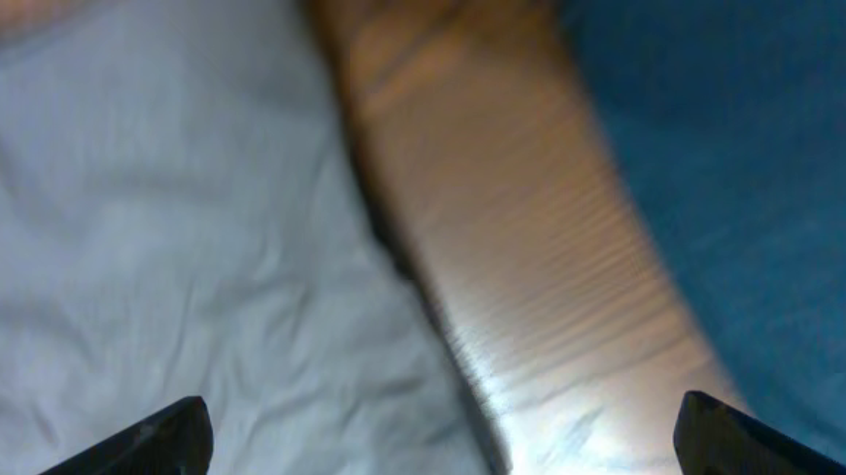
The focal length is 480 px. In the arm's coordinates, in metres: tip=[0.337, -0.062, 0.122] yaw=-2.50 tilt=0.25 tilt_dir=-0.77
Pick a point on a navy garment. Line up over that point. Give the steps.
Navy garment: pixel (750, 92)
Where the gripper would land: (452, 283)
Error right in the picture: about 0.122 m
Error up in the picture: about 0.086 m
Picture right, in the arm's axes = (cos(yaw), sin(yaw)) = (cos(-2.50), sin(-2.50)) = (-0.801, -0.598)
Picture up, in the arm's axes = (-sin(yaw), cos(yaw)) = (0.598, -0.801)
Move = error right * picture right + error up * picture up = 0.122 * (-0.801, -0.598) + 0.086 * (0.598, -0.801) = (-0.046, -0.142) m
New position = tip + move = (0.337, -0.062) + (-0.046, -0.142) = (0.291, -0.204) m
Length of the move = sqrt((-0.046)^2 + (-0.142)^2) = 0.149 m
Lined up to begin with (within 0.02 m)? 0.149 >= 0.02, so no
